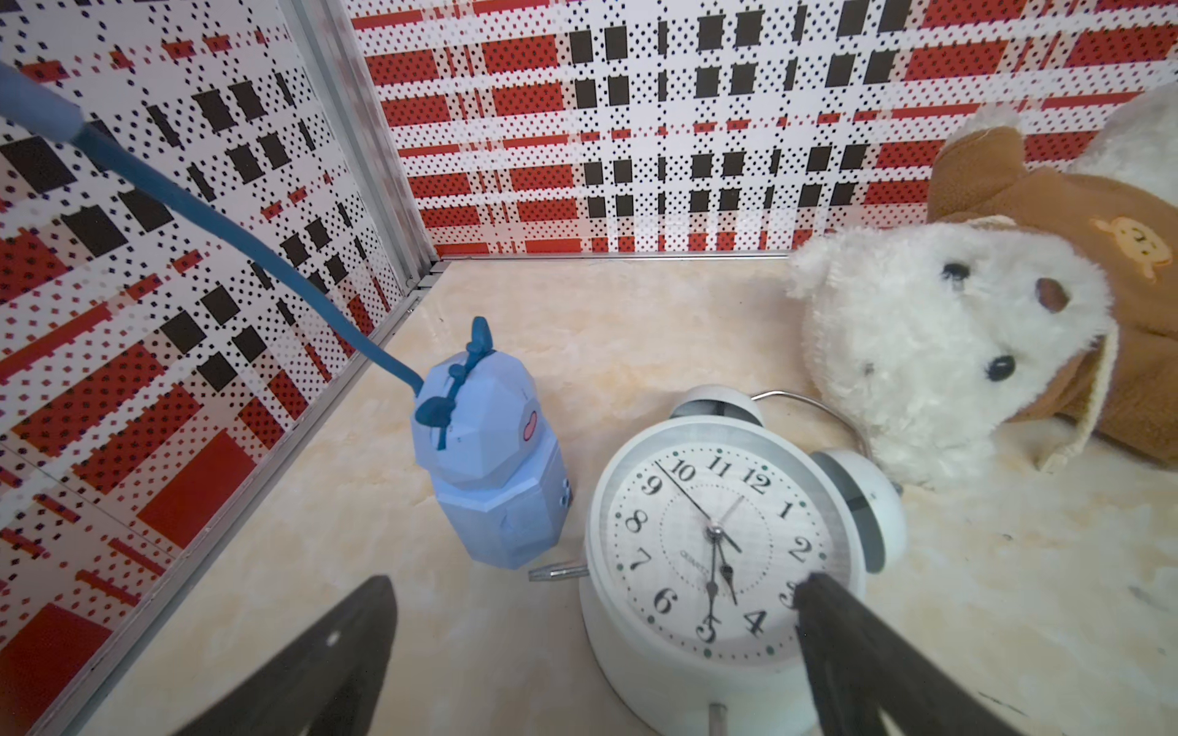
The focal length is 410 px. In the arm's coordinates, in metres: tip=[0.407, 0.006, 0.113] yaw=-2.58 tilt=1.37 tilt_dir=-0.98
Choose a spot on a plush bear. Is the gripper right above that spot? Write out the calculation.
Plush bear: pixel (1000, 313)
Where the gripper would land: (625, 725)
Error right in the picture ≈ 0.174 m
Error up in the picture ≈ 0.110 m
Picture right, in the arm's axes = (cos(yaw), sin(yaw)) = (cos(-2.58), sin(-2.58)) = (-0.846, -0.533)
Picture up, in the arm's axes = (-sin(yaw), cos(yaw)) = (0.533, -0.846)
Move = error right · picture right + error up · picture up = 0.174 · (-0.846, -0.533) + 0.110 · (0.533, -0.846) = (-0.089, -0.186) m
New position = tip + move = (0.407, 0.006) + (-0.089, -0.186) = (0.318, -0.180) m
Distance to move = √((-0.089)² + (-0.186)²) = 0.206 m
Lined up (within 0.02 m)? 0.206 ≥ 0.02, so no
